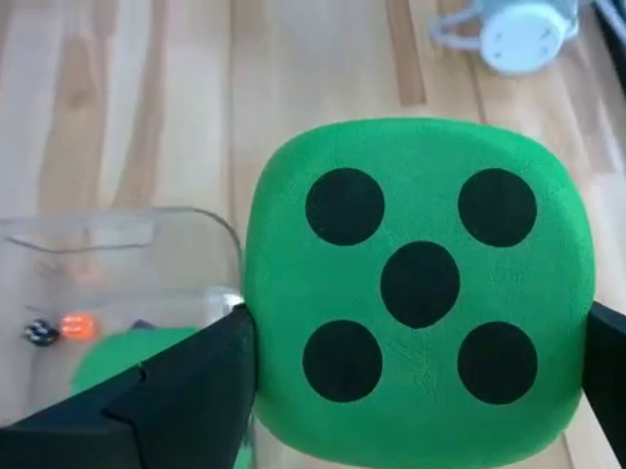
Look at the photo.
To reach the green die at (420, 263), the orange die at (78, 324) would have to move horizontally in the image, toward the right.
Relative to the orange die at (78, 324), the green die at (420, 263) in camera depth is closer.
